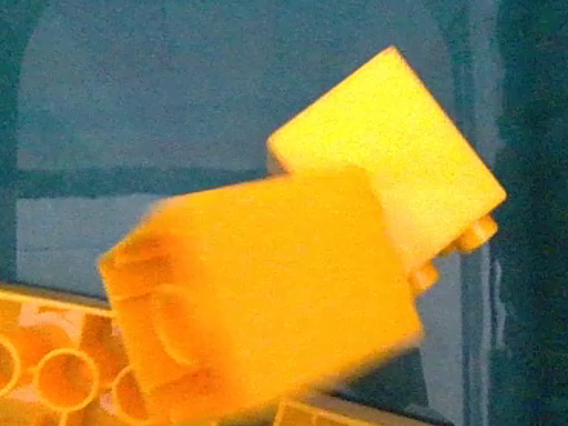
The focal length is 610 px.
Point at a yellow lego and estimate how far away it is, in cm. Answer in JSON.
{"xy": [379, 122], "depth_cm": 11.7}
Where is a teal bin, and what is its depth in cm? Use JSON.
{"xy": [60, 60], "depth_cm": 14.7}
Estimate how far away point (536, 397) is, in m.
0.141
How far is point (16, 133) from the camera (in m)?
0.145
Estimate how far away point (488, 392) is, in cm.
14.8
